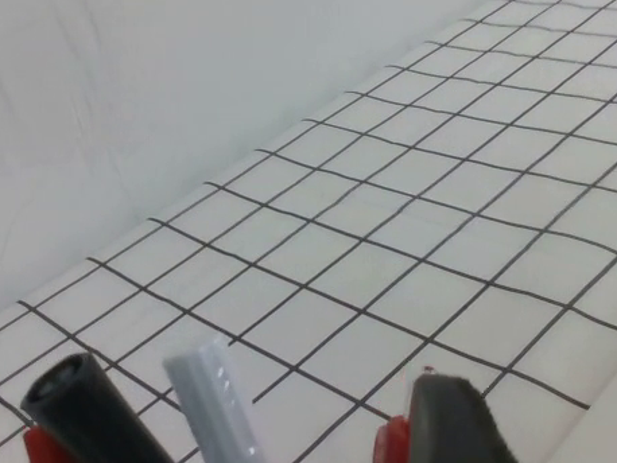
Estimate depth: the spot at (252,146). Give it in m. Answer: Approx. 0.579m
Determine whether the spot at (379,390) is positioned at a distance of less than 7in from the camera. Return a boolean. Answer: False
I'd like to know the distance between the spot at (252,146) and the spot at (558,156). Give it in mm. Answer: Approx. 205mm
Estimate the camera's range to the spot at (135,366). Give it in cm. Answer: Approx. 40.2cm
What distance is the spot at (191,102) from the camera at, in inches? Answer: Approx. 20.9in
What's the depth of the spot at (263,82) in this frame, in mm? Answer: Approx. 571mm
